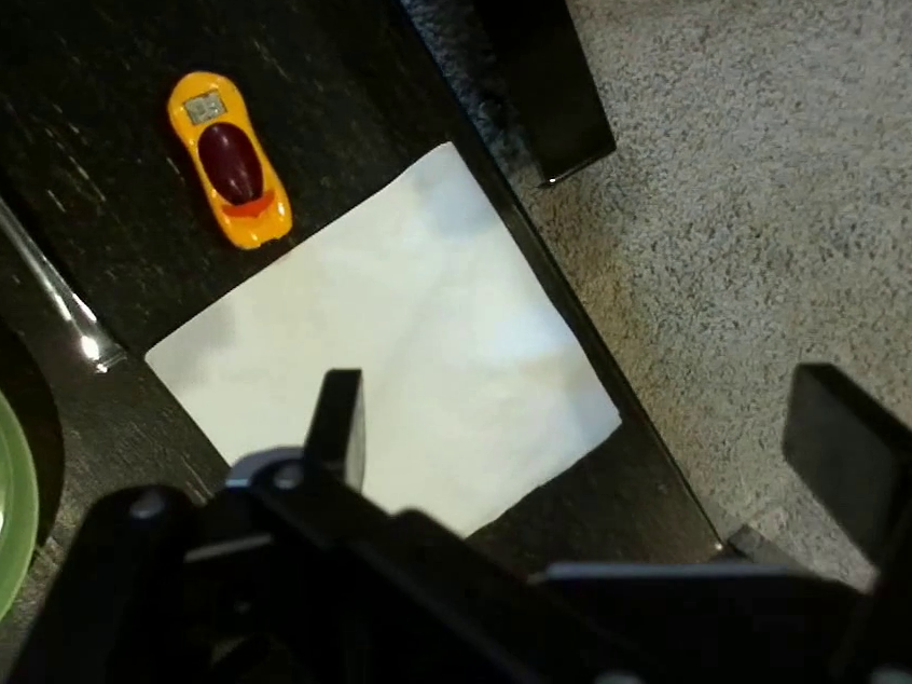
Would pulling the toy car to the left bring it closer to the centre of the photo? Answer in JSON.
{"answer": "no"}
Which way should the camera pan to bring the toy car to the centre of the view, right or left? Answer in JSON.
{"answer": "left"}
